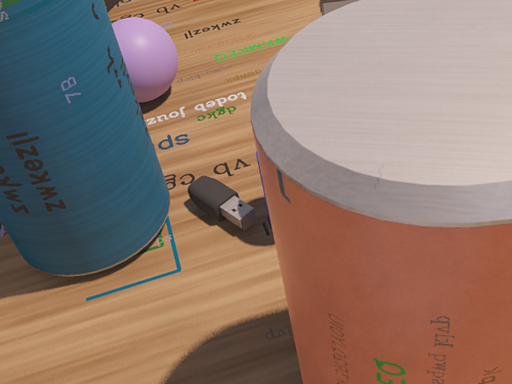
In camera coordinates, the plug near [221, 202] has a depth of 24.5 cm.
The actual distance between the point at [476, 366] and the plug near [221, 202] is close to 14.2 cm.
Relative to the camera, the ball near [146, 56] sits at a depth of 29.7 cm.
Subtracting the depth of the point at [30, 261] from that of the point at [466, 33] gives -11.7 cm.
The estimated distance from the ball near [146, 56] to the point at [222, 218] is 9.8 cm.
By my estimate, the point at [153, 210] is 24.1 cm from the camera.
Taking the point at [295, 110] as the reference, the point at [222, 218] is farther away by 13.7 cm.
